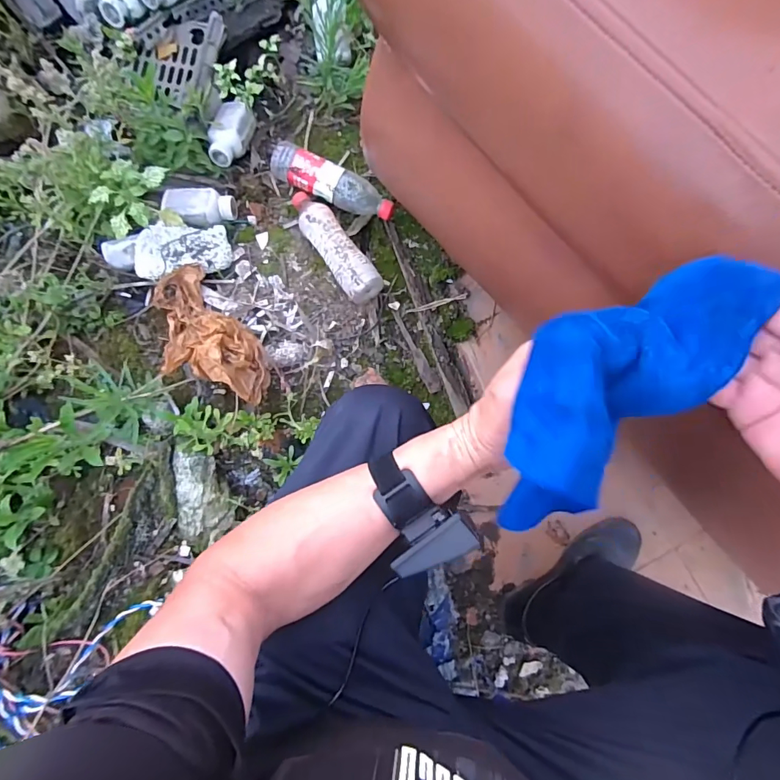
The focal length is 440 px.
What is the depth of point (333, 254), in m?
0.732
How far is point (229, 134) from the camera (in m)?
0.776
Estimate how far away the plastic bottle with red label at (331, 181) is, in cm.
78.3
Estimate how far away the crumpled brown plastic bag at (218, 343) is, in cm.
69.6
